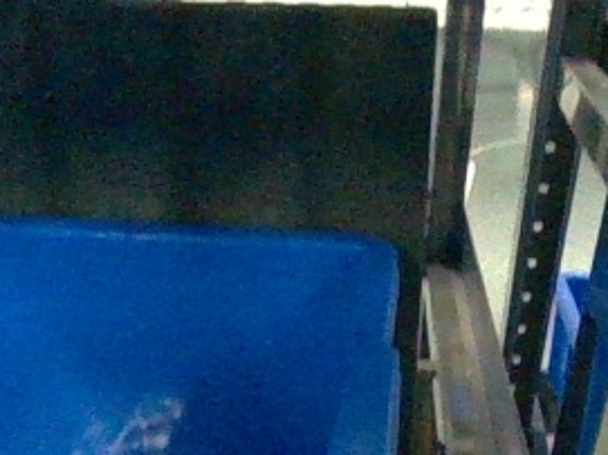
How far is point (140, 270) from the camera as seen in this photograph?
47.7cm

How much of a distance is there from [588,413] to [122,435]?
0.36 meters

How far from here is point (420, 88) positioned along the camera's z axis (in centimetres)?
44.6

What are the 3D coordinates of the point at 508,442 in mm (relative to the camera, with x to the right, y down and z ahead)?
(142, 150, 606)

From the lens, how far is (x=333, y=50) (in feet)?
1.46

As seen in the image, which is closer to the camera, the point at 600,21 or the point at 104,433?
the point at 104,433

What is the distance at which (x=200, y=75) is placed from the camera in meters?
0.46

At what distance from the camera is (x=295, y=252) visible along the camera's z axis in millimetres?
460

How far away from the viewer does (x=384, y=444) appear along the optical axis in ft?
0.99

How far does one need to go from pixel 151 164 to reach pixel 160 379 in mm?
121

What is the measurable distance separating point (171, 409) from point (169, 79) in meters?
0.18

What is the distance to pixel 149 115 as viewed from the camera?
0.47m

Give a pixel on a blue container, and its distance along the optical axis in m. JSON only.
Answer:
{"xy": [366, 404], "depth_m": 0.326}

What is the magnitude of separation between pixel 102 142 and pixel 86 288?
77 millimetres

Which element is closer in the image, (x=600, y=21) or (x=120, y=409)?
(x=120, y=409)

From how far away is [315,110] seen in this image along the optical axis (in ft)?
1.50

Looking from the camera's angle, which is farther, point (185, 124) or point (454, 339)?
point (454, 339)

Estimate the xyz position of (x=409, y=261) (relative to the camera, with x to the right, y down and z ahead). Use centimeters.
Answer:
(5.6, 1.9, 47.8)
